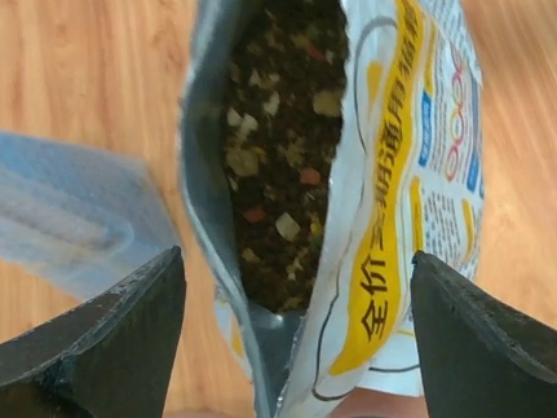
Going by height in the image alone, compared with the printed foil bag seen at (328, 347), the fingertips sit higher.
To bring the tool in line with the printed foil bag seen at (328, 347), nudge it right.
